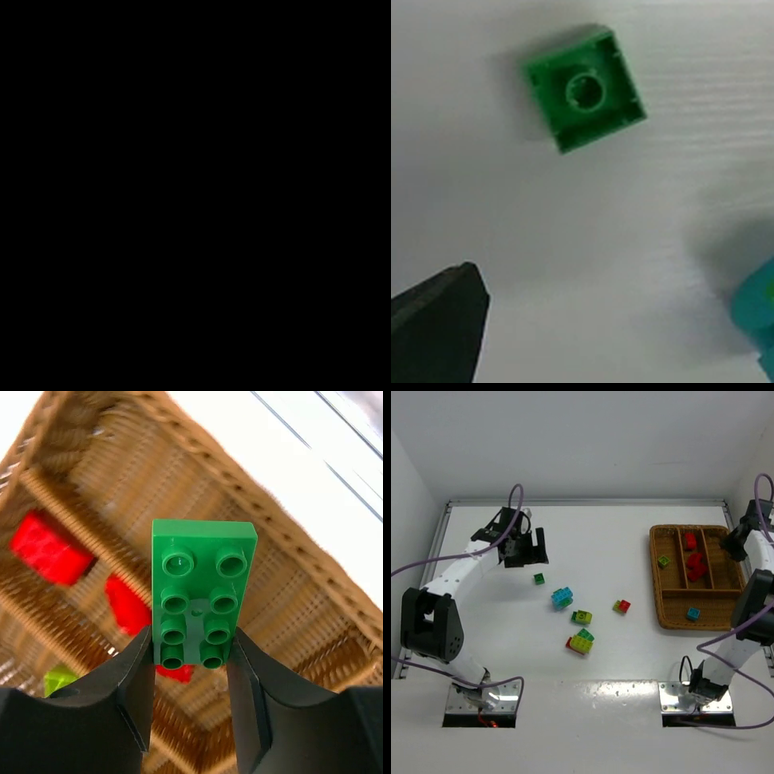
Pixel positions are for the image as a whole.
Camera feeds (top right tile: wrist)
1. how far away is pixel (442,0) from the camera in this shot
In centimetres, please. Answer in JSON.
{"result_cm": 25.5}
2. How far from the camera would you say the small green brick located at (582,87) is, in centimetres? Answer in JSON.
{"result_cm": 25.2}
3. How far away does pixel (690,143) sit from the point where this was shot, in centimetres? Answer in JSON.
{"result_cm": 27.9}
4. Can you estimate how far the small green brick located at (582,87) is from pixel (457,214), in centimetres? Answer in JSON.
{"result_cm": 6.6}
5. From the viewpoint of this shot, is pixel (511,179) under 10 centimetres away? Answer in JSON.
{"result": false}
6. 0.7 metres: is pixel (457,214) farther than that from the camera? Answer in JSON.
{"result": false}
